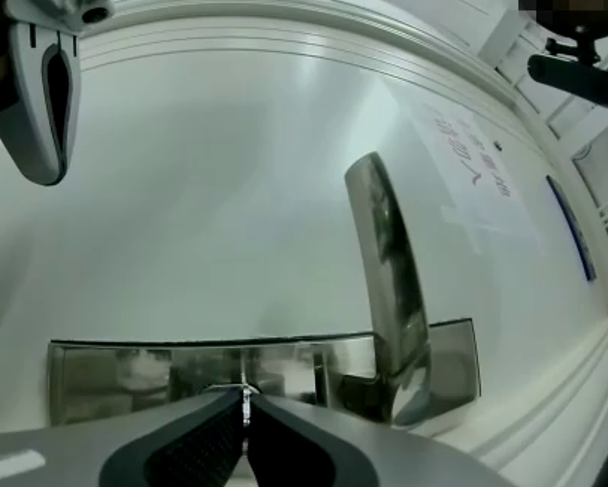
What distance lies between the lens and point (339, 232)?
0.597 ft

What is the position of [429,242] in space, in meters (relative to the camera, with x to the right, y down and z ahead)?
(0.117, -0.003, 0.206)

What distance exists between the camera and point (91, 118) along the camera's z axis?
0.180 m

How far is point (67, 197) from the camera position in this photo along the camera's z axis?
13.3cm

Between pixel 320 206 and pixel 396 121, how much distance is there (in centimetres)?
20.5

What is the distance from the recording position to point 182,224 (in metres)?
0.150

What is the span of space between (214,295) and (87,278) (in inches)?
3.81

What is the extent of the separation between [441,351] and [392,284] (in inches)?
4.47

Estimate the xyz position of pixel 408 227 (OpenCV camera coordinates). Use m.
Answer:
(0.096, -0.016, 0.206)

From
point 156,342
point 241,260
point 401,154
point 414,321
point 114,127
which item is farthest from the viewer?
point 401,154

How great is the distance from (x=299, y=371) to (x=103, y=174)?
0.228 m

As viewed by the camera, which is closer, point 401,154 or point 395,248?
point 395,248

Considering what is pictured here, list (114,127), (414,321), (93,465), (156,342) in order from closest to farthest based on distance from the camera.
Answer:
(93,465) < (414,321) < (156,342) < (114,127)

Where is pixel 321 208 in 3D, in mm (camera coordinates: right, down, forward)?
(15, -29, 188)

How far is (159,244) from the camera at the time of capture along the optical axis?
5.45 inches

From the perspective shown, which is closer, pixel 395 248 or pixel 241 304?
pixel 395 248

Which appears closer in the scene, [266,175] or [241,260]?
[241,260]

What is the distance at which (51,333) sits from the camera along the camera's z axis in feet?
0.279

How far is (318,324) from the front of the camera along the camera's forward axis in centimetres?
14.3

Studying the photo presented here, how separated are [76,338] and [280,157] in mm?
218

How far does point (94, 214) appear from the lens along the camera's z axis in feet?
0.439

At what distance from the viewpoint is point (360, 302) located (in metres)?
0.159

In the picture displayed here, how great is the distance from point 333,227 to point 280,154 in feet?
0.282
